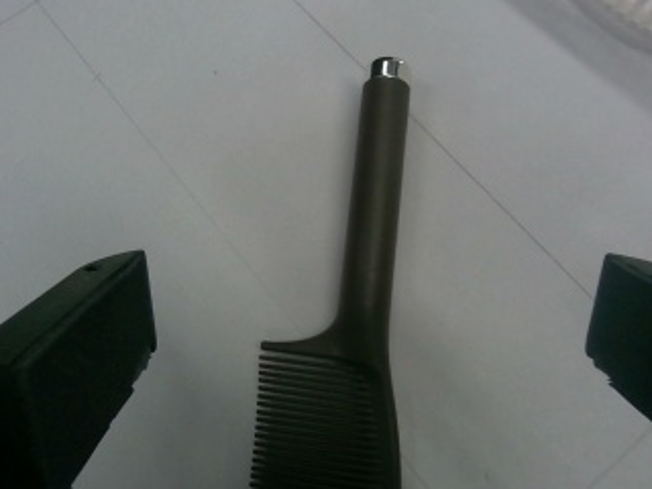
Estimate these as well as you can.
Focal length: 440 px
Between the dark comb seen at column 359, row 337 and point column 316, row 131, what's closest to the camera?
The dark comb seen at column 359, row 337 and point column 316, row 131 differ in depth, and the closer of them is the dark comb seen at column 359, row 337.
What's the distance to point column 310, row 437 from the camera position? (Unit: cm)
The distance between the lens and point column 310, row 437 is 15.6 centimetres.
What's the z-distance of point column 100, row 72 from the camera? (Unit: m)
The z-distance from the camera to point column 100, row 72 is 0.197 metres.
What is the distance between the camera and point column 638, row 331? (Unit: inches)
Point column 638, row 331 has a depth from the camera of 3.2 inches.
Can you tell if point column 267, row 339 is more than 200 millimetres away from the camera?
no
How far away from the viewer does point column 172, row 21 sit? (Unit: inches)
The distance from the camera to point column 172, row 21 is 8.0 inches.
